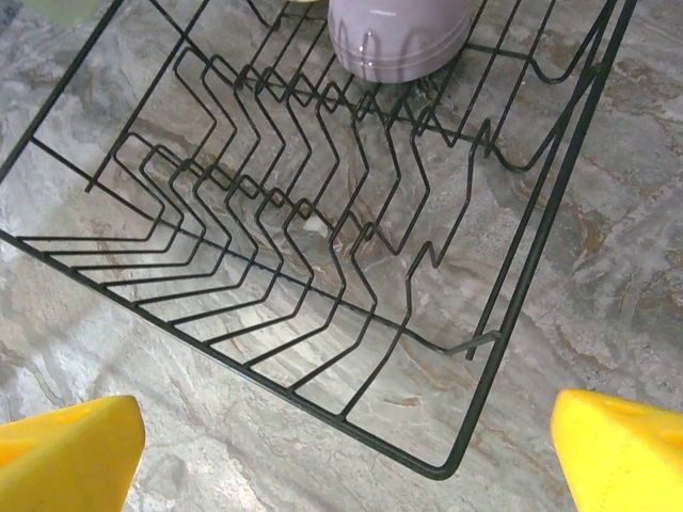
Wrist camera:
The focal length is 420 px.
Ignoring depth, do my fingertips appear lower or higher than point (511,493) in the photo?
higher

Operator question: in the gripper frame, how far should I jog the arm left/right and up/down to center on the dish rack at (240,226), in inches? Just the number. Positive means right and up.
[-3.4, -2.1]

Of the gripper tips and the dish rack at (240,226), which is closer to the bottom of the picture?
the gripper tips

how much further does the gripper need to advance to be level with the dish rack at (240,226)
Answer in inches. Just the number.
10.1

